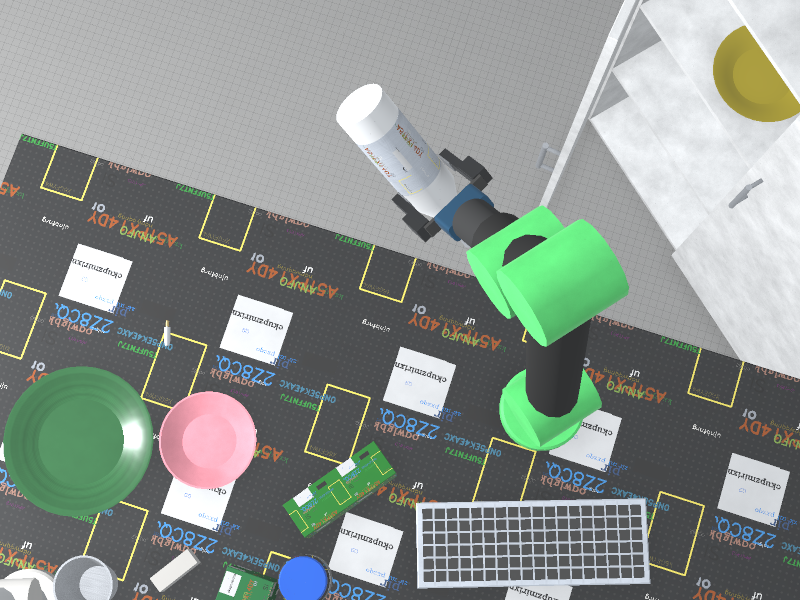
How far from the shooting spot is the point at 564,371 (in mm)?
1640

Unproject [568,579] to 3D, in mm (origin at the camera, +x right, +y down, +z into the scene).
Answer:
(259, 429, 2001)

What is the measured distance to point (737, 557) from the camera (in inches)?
79.60

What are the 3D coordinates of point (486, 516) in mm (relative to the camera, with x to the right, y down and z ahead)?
(134, 335, 2016)

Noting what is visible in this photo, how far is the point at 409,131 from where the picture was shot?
1.795m

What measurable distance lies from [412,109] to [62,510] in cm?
136.9

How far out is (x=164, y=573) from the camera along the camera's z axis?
1980 millimetres

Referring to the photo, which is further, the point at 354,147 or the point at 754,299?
the point at 354,147

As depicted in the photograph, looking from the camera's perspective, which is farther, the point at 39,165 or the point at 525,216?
the point at 39,165

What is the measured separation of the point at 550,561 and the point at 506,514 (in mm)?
98

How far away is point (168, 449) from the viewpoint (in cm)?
203.5

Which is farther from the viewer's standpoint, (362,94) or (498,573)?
(498,573)

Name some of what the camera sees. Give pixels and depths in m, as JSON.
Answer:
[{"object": "cup", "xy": [84, 580], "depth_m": 2.009}, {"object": "bottle", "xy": [397, 149], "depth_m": 1.787}]

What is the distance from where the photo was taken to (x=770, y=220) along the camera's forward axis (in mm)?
2320

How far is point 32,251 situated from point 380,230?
39.61 inches

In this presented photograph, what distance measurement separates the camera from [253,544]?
2024mm

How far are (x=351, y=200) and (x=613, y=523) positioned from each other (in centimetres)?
119.3

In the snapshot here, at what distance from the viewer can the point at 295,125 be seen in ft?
9.835
